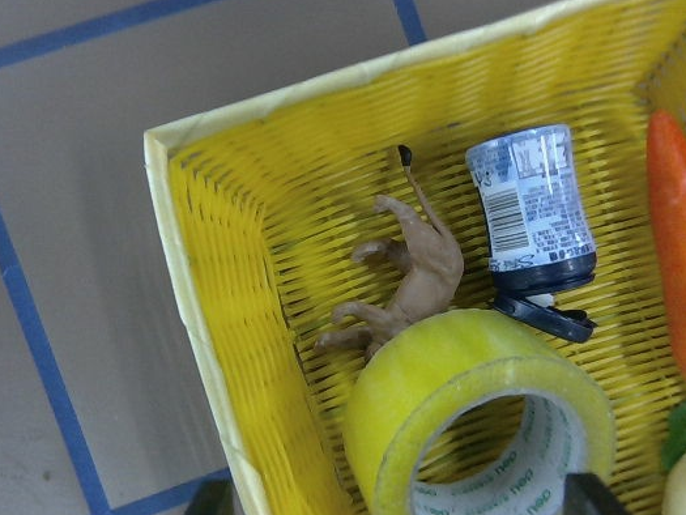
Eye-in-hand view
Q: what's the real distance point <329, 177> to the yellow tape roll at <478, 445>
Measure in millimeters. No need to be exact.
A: That's roughly 155 mm.
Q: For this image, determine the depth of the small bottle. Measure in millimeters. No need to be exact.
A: About 268 mm from the camera.
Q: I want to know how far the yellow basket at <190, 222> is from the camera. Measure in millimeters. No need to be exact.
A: About 261 mm.
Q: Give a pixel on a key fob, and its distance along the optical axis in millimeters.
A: I can't see the key fob here.
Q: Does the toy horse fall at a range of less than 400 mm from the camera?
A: Yes
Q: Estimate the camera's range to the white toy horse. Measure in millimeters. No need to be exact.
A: I can't tell, because I don't see any white toy horse.
